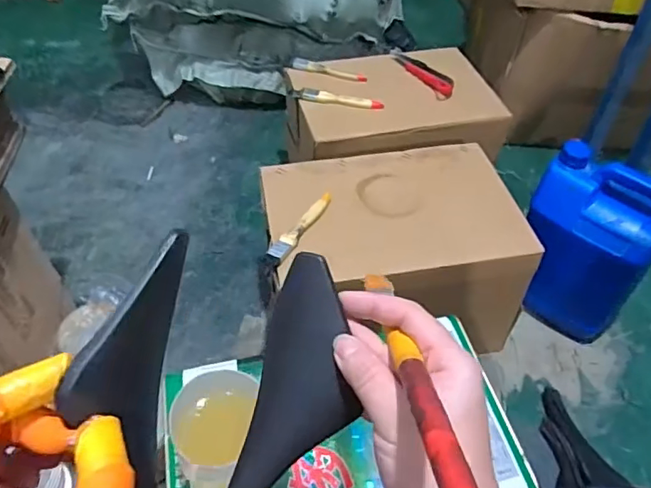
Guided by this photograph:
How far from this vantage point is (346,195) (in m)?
0.765

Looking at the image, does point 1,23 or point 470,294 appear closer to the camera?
point 470,294

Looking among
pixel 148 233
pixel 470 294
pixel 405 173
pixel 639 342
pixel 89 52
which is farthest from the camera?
pixel 89 52

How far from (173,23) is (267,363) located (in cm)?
113.0

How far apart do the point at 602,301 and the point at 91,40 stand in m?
1.440

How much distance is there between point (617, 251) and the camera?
0.728 metres

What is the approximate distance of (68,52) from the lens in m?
1.446

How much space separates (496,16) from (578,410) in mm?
775

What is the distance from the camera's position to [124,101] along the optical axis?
4.394 feet

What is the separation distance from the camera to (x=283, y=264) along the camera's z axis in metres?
0.681

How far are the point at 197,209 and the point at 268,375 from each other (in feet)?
2.656

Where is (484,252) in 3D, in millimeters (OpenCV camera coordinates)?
(208, 12, 689)

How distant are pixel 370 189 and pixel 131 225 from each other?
1.786 feet

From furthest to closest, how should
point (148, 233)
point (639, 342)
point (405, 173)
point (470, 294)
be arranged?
1. point (148, 233)
2. point (639, 342)
3. point (405, 173)
4. point (470, 294)

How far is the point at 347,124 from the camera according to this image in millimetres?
888

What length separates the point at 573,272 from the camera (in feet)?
2.722

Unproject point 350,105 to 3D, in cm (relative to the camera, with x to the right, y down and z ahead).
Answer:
(4.3, -23.5, 90.5)

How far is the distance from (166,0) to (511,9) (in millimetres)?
708

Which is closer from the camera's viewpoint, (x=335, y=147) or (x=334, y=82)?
(x=335, y=147)

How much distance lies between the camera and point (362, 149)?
860mm

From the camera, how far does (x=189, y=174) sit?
114.9cm

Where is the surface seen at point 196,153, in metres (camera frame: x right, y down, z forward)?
(-0.291, -0.204, 1.204)

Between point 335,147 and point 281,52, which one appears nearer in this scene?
point 335,147
